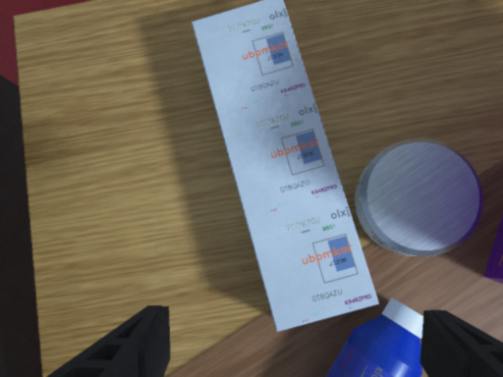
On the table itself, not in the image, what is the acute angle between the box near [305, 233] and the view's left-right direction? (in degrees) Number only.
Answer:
74
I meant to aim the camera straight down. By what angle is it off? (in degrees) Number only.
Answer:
9
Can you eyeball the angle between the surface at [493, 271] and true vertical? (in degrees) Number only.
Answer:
0
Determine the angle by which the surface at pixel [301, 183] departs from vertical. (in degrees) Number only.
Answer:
90
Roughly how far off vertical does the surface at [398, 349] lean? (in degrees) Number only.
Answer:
58
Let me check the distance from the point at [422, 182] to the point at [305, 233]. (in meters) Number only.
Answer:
0.094
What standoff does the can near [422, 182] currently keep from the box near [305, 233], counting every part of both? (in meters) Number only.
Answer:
0.013
